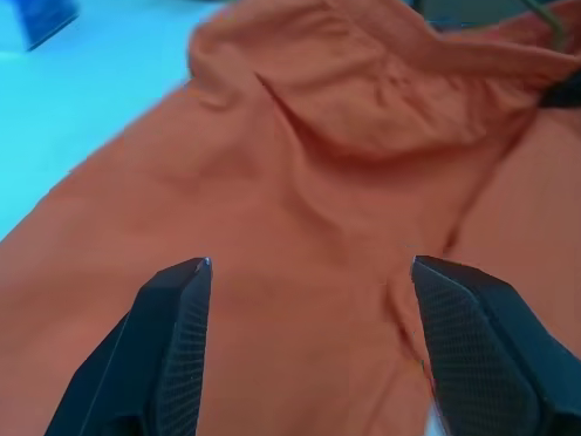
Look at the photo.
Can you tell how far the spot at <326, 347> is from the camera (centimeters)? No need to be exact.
21 cm
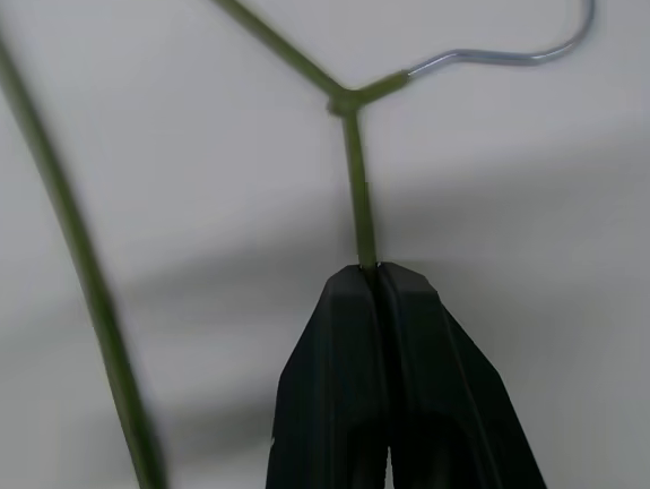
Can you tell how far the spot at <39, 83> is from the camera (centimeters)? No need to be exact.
11 cm
